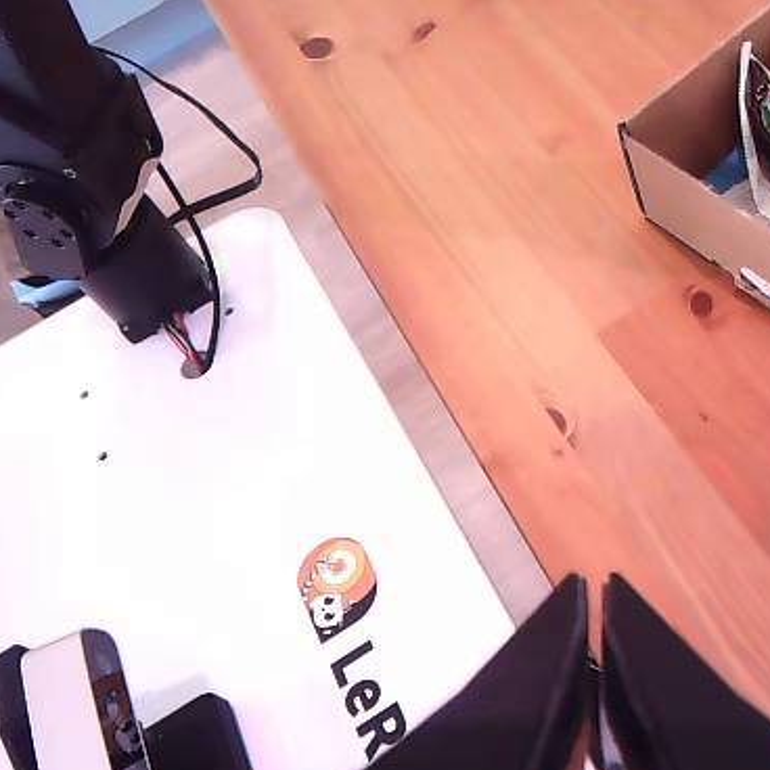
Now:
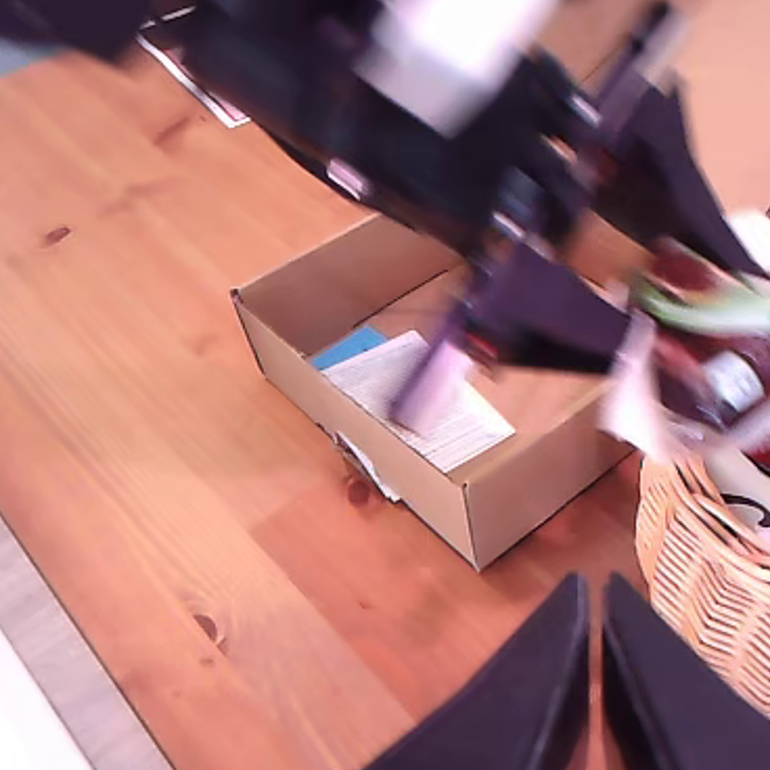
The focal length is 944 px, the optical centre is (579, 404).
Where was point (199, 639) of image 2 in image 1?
[551, 430]
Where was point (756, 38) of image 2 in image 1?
out of view
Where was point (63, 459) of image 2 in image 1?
[433, 252]
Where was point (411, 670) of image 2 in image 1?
[747, 485]
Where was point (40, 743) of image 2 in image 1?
[419, 506]
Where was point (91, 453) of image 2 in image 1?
[456, 247]
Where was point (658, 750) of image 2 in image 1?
on the gripper
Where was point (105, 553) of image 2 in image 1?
[470, 342]
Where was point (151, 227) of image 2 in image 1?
[508, 19]
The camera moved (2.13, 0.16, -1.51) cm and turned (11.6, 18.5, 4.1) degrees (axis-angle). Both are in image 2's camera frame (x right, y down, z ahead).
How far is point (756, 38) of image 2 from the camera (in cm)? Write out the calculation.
In image 1: out of view, so can't triangulate
Depth by eye ≈ 60.4 cm
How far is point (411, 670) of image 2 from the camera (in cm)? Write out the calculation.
In image 1: (747, 485)
Lens distortion: small
With the camera's turn undone = (747, 485) rotated by (-11.6, -18.5, -4.1) degrees = (452, 682)
Parallax in x = 452 - 411 = 41 px
Pixels from centre = 452 - 579 = -127 px
Depth = (focal length × move right - pixels from centre × move ahead) / parallax = (944 × 2.13 - (-127) × (-1.51)) / 41 = (2010.72 - 191.77) / 41 = 1818.95 / 41 = 44.4 cm
